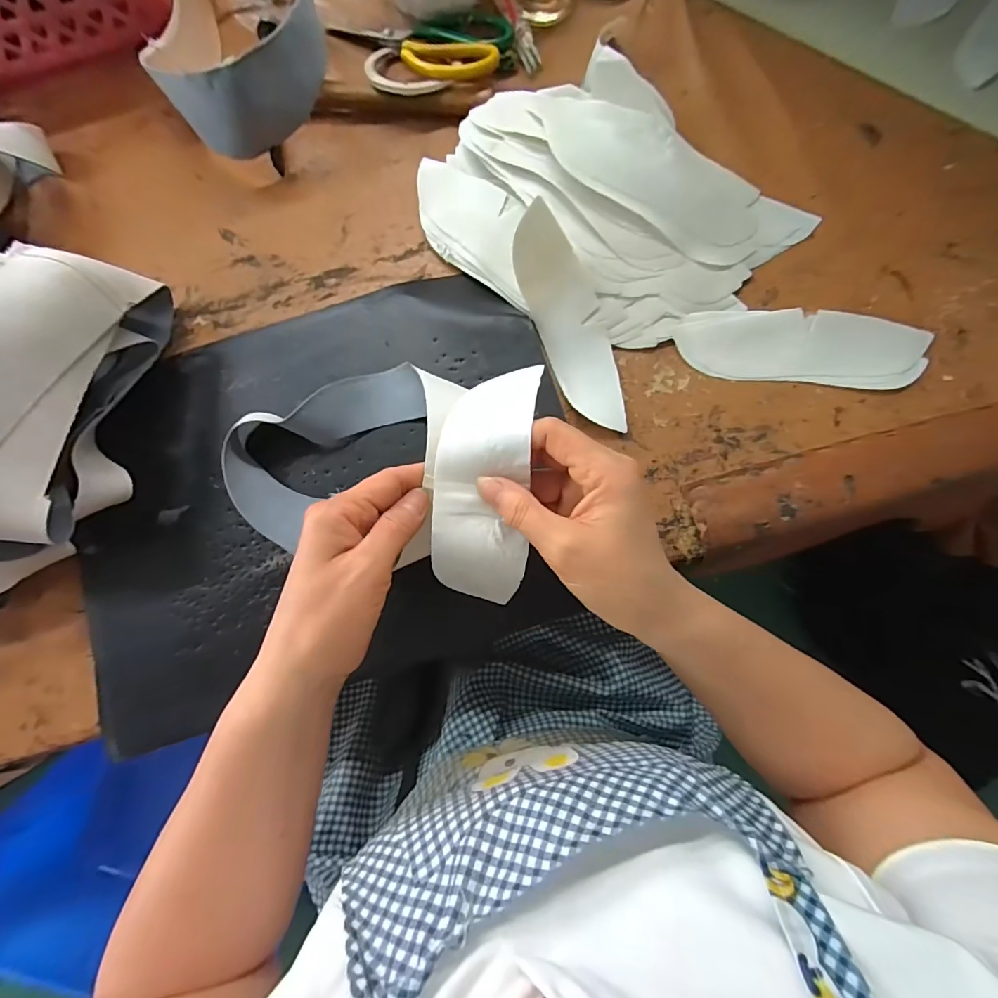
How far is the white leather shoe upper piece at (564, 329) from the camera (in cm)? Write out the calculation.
Endpoints: (531, 202), (623, 434)
Physical size ≈ 21.3 cm
Size in pixels = sqrt((623 - 531)^2 + (434 - 202)^2) = 250 px
Focal length ≈ 450 px
Distance from the camera = focal length * physical size / size in pixels = 450 * 21.3 / 250 = 38.3 cm
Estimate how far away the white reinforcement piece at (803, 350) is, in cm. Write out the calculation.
Endpoints: (673, 336), (926, 356)
Physical size ≈ 22.3 cm
Size in pixels = sqrt((926 - 673)^2 + (356 - 336)^2) = 254 px
Distance from the camera = focal length * physical size / size in pixels = 450 * 22.3 / 254 = 39.5 cm
